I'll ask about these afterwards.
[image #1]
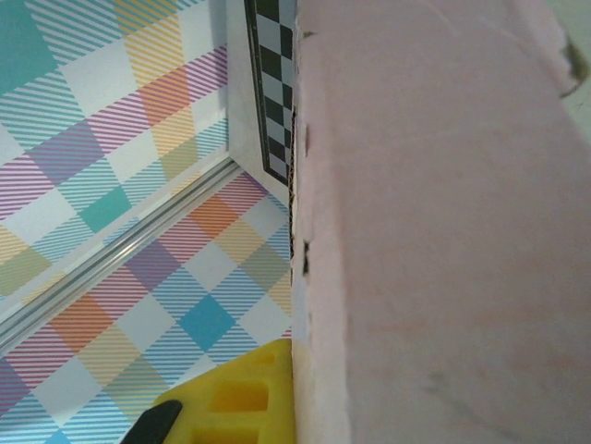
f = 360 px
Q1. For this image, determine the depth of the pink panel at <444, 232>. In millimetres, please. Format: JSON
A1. {"value_mm": 55}

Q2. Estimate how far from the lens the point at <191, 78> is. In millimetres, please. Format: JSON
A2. {"value_mm": 612}

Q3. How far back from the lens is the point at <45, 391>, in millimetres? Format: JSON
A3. {"value_mm": 665}

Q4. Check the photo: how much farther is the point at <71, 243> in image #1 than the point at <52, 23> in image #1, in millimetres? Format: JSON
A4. {"value_mm": 284}

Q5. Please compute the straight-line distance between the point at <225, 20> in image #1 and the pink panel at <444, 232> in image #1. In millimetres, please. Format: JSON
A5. {"value_mm": 624}

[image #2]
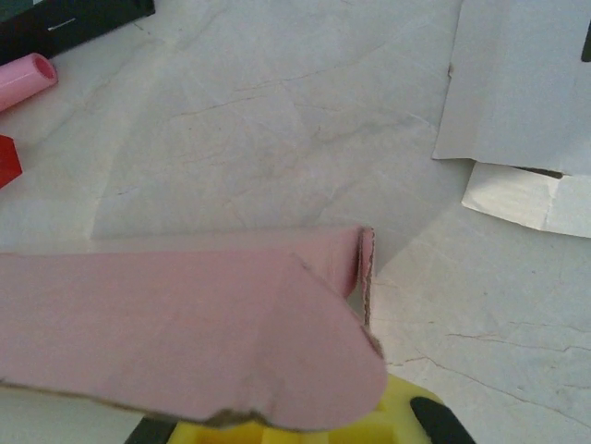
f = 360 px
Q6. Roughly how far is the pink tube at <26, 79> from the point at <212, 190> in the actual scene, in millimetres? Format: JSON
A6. {"value_mm": 163}

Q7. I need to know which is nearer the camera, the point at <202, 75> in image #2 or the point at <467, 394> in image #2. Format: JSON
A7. {"value": "point at <467, 394> in image #2"}

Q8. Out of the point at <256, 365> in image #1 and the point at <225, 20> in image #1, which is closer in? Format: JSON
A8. {"value": "point at <256, 365> in image #1"}

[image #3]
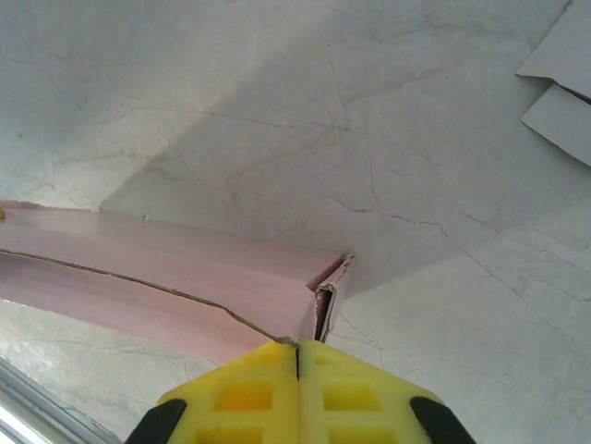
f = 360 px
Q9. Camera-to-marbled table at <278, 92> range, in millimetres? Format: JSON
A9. {"value_mm": 247}

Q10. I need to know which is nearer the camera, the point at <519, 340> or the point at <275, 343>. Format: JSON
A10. {"value": "point at <275, 343>"}

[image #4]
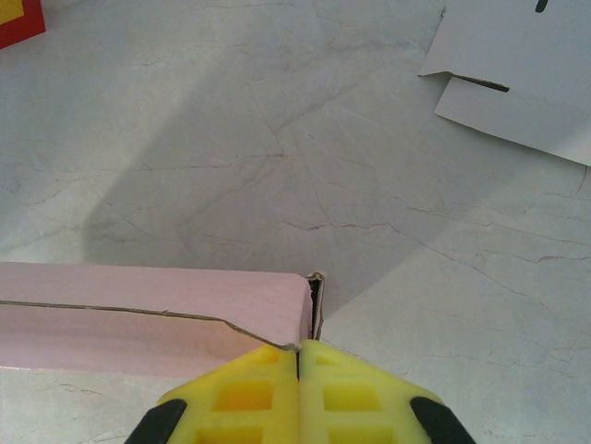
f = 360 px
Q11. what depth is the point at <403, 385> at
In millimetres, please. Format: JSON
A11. {"value_mm": 69}

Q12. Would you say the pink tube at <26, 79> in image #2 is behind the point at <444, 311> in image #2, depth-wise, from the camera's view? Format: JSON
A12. {"value": true}

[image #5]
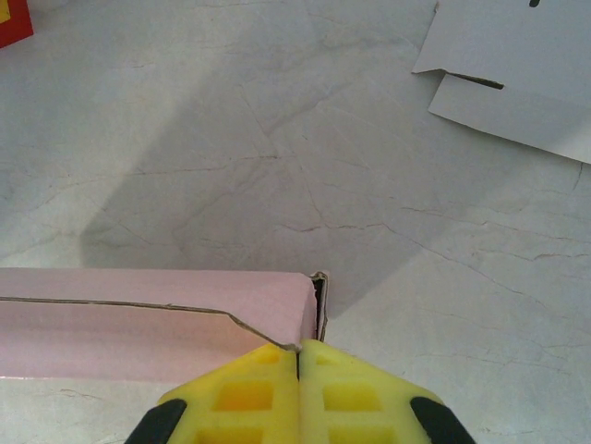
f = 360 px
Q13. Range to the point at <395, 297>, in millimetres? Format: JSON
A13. {"value_mm": 225}

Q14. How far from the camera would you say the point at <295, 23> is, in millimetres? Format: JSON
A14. {"value_mm": 249}

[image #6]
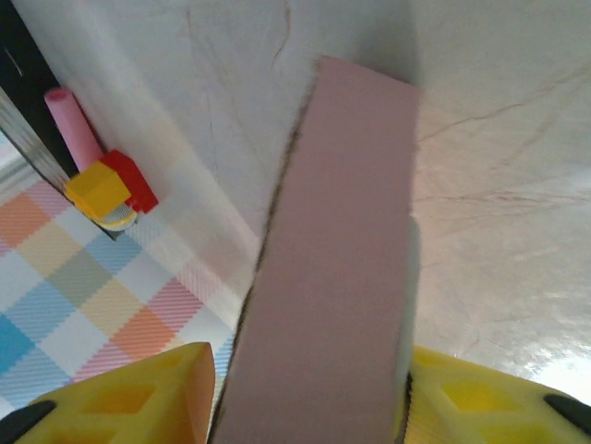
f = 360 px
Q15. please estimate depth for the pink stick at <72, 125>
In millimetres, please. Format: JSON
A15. {"value_mm": 328}

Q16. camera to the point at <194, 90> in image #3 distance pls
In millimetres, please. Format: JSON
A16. {"value_mm": 262}

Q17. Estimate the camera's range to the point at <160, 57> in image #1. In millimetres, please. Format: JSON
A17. {"value_mm": 531}

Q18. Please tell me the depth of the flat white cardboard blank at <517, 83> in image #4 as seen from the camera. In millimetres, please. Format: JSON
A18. {"value_mm": 204}

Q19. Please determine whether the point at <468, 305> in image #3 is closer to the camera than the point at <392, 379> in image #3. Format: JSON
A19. {"value": false}

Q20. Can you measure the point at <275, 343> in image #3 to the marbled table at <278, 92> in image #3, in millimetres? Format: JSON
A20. {"value_mm": 199}

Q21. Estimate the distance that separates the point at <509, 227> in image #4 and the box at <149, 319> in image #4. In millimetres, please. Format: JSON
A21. {"value_mm": 210}

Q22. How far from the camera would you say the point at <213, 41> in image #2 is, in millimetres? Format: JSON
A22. {"value_mm": 229}

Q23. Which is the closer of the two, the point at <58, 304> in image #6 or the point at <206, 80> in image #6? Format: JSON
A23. {"value": "point at <206, 80> in image #6"}

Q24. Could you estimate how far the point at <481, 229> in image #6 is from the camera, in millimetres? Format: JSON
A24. {"value_mm": 129}

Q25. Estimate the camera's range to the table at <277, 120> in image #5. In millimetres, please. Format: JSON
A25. {"value_mm": 245}

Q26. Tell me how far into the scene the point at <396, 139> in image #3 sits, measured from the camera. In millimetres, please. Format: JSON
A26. {"value_mm": 229}

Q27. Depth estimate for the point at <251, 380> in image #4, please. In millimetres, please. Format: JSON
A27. {"value_mm": 71}

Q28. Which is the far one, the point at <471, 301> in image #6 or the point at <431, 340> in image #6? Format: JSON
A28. {"value": "point at <431, 340> in image #6"}

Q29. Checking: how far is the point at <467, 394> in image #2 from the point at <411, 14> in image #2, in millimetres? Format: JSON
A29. {"value_mm": 196}

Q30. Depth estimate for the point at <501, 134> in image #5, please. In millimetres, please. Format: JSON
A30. {"value_mm": 216}

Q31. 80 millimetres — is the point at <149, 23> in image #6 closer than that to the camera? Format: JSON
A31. {"value": false}

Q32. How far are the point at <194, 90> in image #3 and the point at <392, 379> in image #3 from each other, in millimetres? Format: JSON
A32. {"value_mm": 246}

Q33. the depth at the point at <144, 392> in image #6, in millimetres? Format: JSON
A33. {"value_mm": 71}

